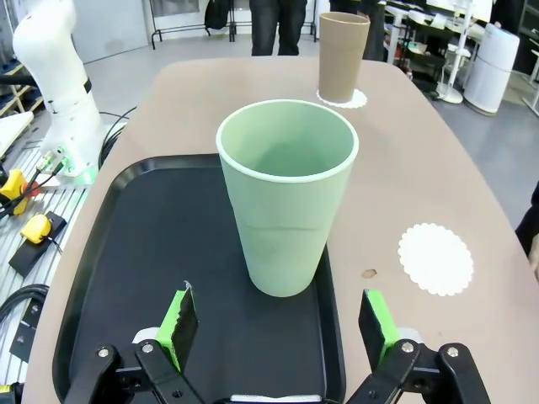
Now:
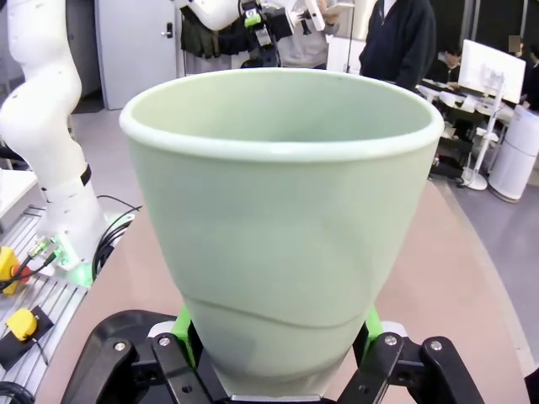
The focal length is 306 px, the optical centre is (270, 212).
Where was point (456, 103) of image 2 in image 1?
[425, 21]
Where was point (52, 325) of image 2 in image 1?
[65, 223]
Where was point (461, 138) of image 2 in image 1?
[433, 54]
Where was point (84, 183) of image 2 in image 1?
[87, 91]
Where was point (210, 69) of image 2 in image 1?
[176, 8]
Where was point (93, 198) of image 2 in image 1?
[94, 106]
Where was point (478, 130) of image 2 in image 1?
[450, 46]
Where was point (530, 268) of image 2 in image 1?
[509, 174]
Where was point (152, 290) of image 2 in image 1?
[161, 148]
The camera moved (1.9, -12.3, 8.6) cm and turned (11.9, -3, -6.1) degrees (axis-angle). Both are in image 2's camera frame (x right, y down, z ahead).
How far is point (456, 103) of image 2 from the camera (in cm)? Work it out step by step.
In image 1: (425, 21)
Lens distortion: too large to triangulate
Depth ≈ 218.2 cm
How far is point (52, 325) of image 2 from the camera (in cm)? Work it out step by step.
In image 1: (65, 223)
Lens distortion: too large to triangulate
Depth ≈ 44.5 cm
